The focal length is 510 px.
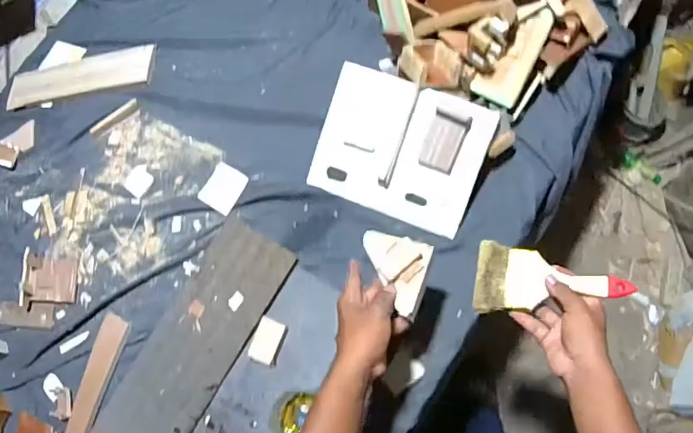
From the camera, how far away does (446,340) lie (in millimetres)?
744

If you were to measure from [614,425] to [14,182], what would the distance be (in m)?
1.13

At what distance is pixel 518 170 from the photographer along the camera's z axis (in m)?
0.82

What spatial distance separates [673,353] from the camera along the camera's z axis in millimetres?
1252

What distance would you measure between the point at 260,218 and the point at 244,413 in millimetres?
318

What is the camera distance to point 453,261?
789 millimetres

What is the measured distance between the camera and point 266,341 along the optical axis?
77.0cm

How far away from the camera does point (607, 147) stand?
1.47 m

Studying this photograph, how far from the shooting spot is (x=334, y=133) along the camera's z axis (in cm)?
83.4

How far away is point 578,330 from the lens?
0.50 metres

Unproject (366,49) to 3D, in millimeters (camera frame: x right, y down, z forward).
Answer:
(32, -310, 920)

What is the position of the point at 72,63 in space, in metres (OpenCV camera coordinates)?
(-0.641, -0.335, 1.017)

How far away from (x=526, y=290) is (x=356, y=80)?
436mm

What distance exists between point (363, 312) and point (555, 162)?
0.47m

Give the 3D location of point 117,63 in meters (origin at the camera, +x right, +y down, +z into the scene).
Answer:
(-0.499, -0.315, 0.982)

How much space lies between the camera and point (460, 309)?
758 millimetres
